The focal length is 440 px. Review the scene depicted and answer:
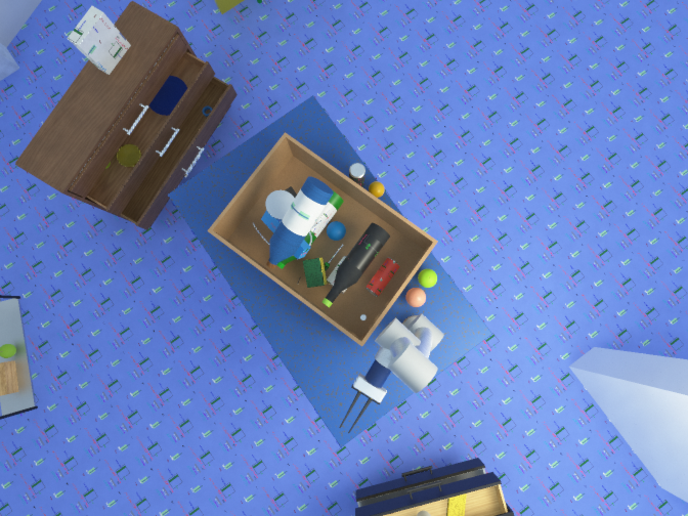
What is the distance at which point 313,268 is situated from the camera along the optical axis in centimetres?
144.1

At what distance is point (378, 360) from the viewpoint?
1145 mm

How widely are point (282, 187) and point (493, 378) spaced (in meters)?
1.457

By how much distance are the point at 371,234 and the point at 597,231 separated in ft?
5.072

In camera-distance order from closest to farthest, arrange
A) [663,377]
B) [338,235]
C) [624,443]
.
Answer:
[338,235] < [663,377] < [624,443]

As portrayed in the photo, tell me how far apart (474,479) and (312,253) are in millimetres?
1095

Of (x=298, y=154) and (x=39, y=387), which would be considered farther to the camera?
(x=39, y=387)

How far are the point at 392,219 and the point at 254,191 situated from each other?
47.2cm

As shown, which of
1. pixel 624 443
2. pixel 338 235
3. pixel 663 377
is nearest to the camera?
pixel 338 235

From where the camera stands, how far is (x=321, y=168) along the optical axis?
1460mm

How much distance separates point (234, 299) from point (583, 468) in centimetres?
194.4

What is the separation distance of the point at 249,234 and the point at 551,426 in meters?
1.769

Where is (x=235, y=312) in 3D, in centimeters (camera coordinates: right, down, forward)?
(-56.0, 28.4, 228.3)

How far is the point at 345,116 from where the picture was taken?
240.5 cm

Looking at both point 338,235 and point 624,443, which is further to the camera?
point 624,443

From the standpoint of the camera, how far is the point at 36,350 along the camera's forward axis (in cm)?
228.4

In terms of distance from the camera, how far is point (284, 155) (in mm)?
1499

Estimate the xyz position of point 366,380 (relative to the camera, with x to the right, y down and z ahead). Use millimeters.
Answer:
(58, 325, 1162)

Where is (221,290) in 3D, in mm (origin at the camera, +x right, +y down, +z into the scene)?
(-639, 168, 2300)

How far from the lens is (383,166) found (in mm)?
2364

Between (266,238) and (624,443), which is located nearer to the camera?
(266,238)

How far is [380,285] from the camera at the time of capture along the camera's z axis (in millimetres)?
1458

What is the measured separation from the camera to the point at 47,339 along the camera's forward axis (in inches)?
90.15
